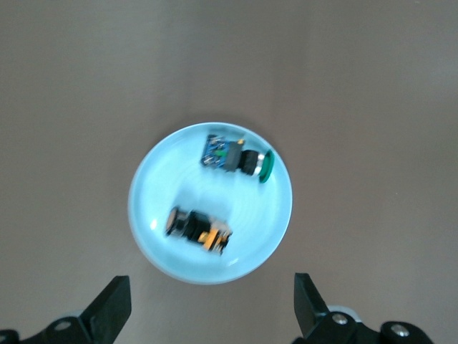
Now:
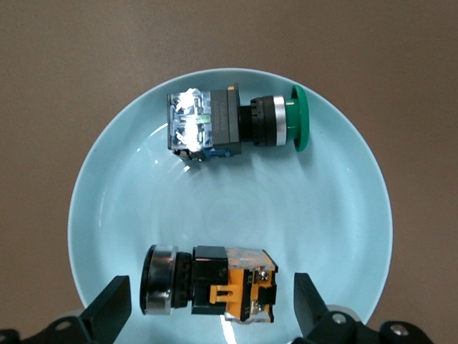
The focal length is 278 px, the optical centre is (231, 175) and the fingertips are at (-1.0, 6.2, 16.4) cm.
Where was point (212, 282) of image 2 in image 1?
[202, 232]
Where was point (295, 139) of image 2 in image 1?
[261, 175]
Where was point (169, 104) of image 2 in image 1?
[207, 139]
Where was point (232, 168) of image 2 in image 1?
[224, 177]
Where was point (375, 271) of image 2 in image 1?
[272, 244]
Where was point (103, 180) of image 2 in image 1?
[153, 162]
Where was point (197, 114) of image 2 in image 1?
[220, 149]
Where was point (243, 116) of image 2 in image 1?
[242, 157]
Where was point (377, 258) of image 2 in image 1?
[276, 237]
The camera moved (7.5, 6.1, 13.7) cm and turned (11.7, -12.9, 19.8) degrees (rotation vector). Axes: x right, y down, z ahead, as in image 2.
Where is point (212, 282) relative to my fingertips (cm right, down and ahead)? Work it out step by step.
Match in image 1: (202, 232)
Lens distortion: small
Without the rotation = (202, 232) rotated by (-11.7, 12.9, -19.8) degrees = (297, 291)
Disparity in x = 297 − 212 = 85 px
Pixels from centre = 297 − 231 = 66 px
Depth = (focal length × move right − pixels from centre × move ahead) / disparity = (278 × 7.5 − 66 × 13.7) / 85 = (2085 − 904.2) / 85 = 1180.8 / 85 = 13.9 cm
Right of the camera = (x − centre x) × depth / focal length = (212 − 231) × 13.9 / 278 = -1.0 cm
Down from the camera = (y − centre y) × depth / focal length = (282 − 175) × 13.9 / 278 = 5.3 cm
Offset = (right, down, depth) − fingertips = (-1.0, 5.3, 13.9) − (-1.0, 6.2, 16.4) = (0.0, -0.9, -2.5) cm
Is that point where the fingertips would close? maybe
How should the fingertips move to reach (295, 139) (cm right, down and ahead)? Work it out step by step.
Match in image 1: (261, 175)
Lens distortion: small
Without the rotation = (261, 175) rotated by (-11.7, 12.9, -19.8) degrees = (335, 211)
Disparity in y = 211 − 139 = 72 px
Pixels from centre = 211 − 175 = 36 px
Depth = (focal length × move down − pixels from centre × move ahead) / disparity = (278 × 6.1 − 36 × 13.7) / 72 = (1695.8 − 493.2) / 72 = 1202.6 / 72 = 16.7 cm
Right of the camera = (x − centre x) × depth / focal length = (295 − 231) × 16.7 / 278 = 3.8 cm
Down from the camera = (y − centre y) × depth / focal length = (139 − 175) × 16.7 / 278 = -2.2 cm
Offset = (right, down, depth) − fingertips = (3.8, -2.2, 16.7) − (-1.0, 6.2, 16.4) = (4.8, -8.4, 0.3) cm
Is that point where the fingertips would close? no
